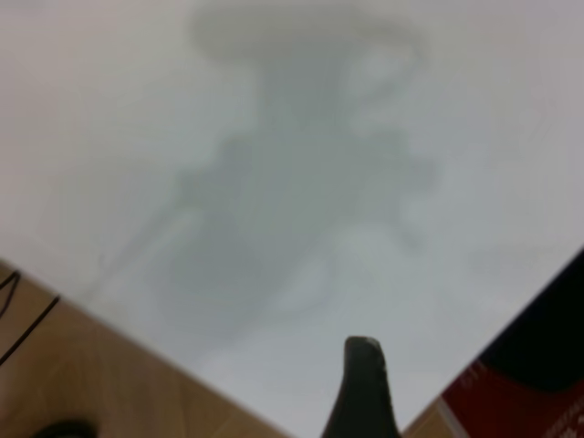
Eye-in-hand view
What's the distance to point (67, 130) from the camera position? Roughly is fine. 31 cm.
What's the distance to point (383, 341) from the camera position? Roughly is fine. 40 cm.
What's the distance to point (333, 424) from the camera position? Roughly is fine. 9 cm.
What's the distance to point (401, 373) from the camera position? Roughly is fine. 41 cm.
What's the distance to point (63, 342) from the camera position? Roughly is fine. 74 cm.
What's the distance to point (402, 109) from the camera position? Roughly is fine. 34 cm.
